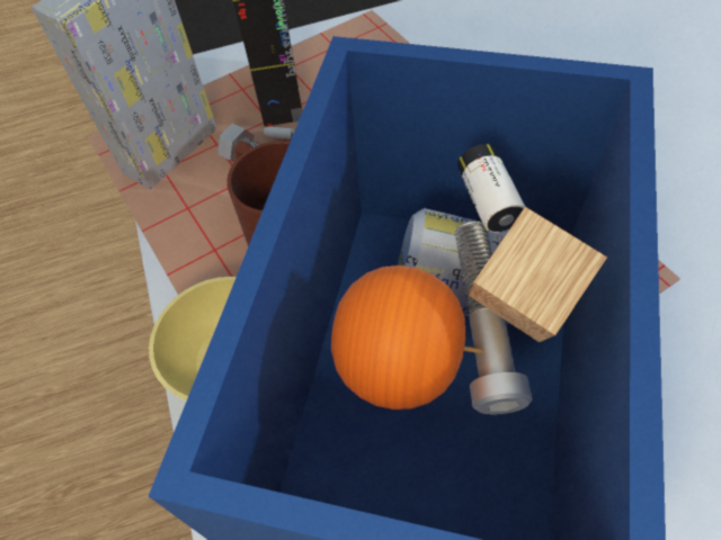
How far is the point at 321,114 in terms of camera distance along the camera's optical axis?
372 mm

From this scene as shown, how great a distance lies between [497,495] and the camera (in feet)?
1.336

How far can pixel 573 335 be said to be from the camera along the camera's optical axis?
421 mm

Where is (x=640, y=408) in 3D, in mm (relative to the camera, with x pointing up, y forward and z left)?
(-58, 263, -117)

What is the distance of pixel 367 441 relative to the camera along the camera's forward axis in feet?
1.416

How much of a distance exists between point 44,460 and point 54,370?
19.1 cm

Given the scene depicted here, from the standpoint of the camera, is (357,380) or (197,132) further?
(197,132)

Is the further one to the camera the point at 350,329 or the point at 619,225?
the point at 619,225

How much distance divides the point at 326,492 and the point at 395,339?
0.531 feet

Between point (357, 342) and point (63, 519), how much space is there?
1.073m

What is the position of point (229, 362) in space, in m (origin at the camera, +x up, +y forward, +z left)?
(-0.042, 0.286, 0.060)

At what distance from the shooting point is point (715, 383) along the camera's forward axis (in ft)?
1.464

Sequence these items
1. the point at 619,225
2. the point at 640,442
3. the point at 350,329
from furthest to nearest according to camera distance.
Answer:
the point at 619,225 → the point at 350,329 → the point at 640,442

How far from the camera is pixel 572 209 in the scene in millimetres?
478

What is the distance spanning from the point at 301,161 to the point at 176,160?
0.274 metres

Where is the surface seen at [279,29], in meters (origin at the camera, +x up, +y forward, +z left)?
(0.202, 0.526, 0.068)

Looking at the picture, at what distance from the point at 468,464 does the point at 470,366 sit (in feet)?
0.235

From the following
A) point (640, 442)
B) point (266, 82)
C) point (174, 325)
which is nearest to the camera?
point (640, 442)

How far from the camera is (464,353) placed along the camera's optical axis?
46.4cm

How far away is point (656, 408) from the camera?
10.35 inches

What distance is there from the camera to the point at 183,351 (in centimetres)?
46.8

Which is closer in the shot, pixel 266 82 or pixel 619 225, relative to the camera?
pixel 619 225

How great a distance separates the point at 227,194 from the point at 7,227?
3.988 feet
